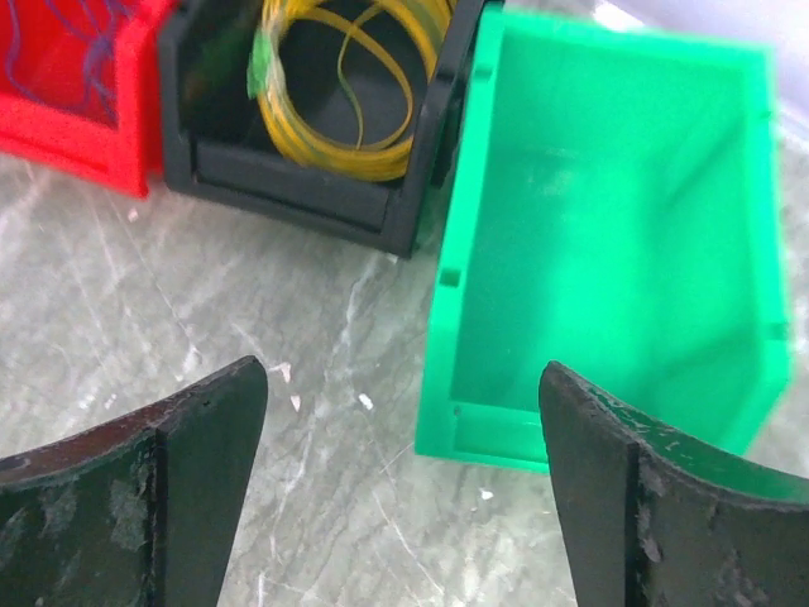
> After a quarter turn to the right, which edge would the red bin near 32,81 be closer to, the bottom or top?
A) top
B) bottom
A) top
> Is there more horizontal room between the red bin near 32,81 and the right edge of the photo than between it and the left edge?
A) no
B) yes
B) yes
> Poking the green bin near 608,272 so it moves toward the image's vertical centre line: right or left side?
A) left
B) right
B) right
